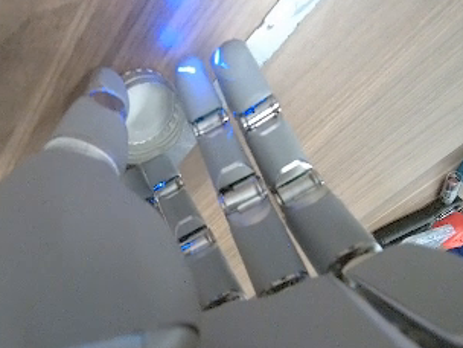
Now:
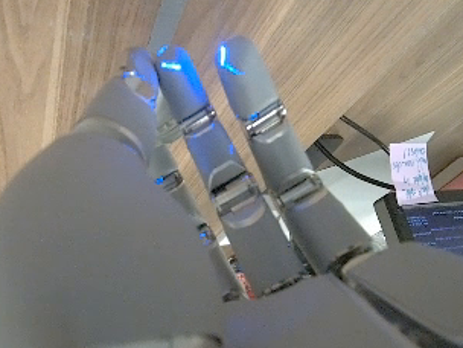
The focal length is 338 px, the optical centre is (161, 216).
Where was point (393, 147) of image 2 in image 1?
hidden
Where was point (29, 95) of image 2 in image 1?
out of view
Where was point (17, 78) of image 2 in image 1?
out of view
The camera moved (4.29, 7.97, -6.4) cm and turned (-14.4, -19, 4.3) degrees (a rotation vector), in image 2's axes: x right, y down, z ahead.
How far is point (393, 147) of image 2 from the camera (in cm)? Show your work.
In image 1: hidden, so can't triangulate
Estimated depth ~ 46.0 cm
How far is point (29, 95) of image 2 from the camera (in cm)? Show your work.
In image 1: out of view, so can't triangulate
Estimated depth ~ 29.2 cm
